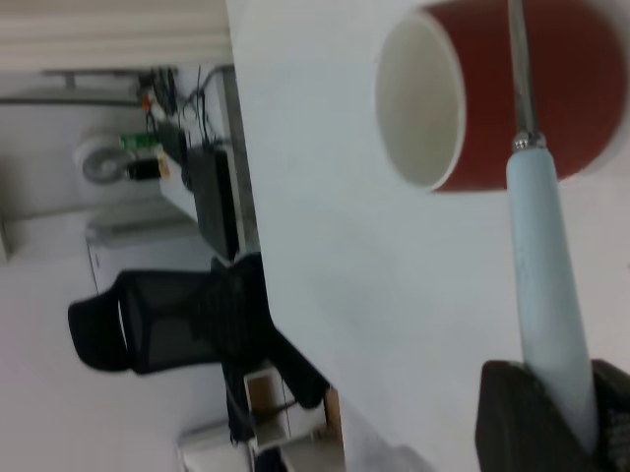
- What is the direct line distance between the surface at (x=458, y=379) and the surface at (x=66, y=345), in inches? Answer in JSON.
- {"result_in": 123.5}
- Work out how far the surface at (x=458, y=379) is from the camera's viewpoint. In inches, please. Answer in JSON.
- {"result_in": 17.8}
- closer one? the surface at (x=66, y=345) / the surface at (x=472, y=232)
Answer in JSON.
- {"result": "surface at (x=472, y=232)"}
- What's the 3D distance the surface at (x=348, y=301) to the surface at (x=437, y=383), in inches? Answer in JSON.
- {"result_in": 6.5}
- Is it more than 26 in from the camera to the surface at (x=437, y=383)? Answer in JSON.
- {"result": false}
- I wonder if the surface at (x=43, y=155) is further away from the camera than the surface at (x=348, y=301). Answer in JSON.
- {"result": true}
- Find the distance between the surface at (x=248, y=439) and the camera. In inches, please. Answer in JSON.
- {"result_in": 113.0}
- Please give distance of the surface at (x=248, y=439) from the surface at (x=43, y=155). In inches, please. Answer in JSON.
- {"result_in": 67.8}
